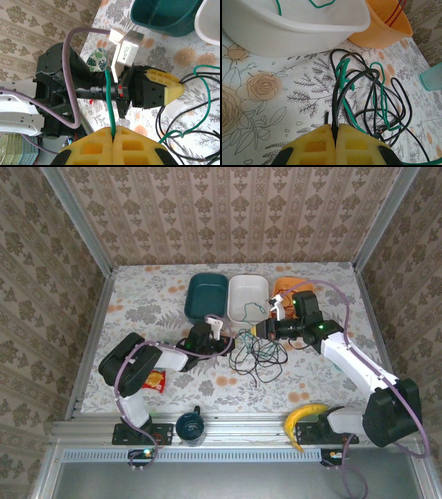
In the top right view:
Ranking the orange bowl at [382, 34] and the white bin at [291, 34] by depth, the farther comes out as the orange bowl.
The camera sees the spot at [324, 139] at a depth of 7.2 centimeters.
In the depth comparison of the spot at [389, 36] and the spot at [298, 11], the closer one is the spot at [298, 11].
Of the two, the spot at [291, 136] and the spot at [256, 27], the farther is the spot at [291, 136].
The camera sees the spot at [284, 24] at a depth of 8.3 centimeters.
